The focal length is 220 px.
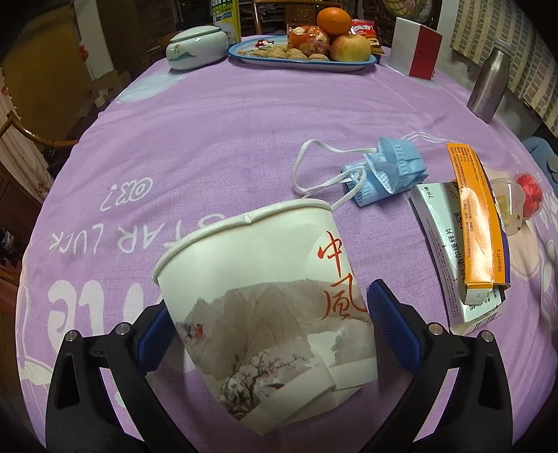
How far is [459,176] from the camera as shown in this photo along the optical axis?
107mm

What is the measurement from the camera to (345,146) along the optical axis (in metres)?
0.178

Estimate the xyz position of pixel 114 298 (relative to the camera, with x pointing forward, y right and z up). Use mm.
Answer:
(105, -110, -50)

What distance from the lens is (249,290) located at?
7.6 cm

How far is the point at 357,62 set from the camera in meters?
0.282

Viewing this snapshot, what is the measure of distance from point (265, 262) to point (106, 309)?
121 mm

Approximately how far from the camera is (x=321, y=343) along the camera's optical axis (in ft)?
0.234

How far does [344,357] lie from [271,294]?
0.040 metres

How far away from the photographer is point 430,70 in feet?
1.041

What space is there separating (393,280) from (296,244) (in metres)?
0.075

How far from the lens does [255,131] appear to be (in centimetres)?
19.0

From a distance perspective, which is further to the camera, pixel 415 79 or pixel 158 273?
pixel 415 79

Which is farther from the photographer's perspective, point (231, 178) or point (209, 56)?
point (209, 56)

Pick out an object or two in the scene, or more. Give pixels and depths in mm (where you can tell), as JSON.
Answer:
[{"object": "crumpled paper cup", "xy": [269, 296], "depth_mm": 76}, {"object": "crumpled blue face mask", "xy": [391, 171], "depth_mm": 127}, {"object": "white medicine box", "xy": [443, 251], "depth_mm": 106}, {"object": "purple table", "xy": [216, 139], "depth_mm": 185}, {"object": "orange box", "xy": [476, 223]}]

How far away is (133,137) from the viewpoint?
0.202 metres

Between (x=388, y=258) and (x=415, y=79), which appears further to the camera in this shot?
(x=415, y=79)

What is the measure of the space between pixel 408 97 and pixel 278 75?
212 millimetres

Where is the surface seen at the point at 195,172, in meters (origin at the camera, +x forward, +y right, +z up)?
(0.162, -0.068, 0.041)
